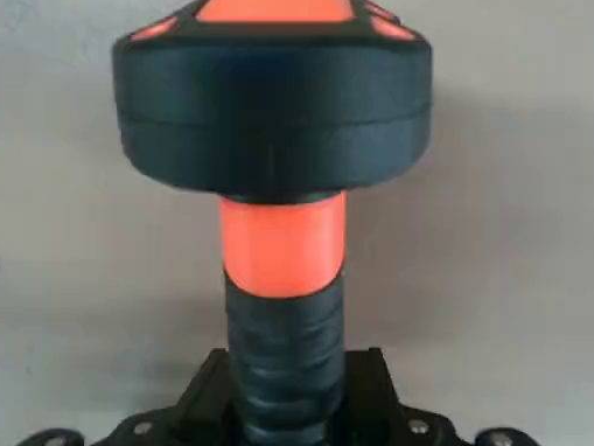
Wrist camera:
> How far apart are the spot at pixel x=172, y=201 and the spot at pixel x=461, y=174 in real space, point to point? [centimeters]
11.9
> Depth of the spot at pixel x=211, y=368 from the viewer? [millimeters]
126
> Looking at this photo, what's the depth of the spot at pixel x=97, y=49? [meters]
0.169
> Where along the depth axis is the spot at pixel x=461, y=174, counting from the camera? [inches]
7.2
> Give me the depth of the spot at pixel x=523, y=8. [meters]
0.161
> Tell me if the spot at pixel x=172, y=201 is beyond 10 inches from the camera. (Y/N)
N
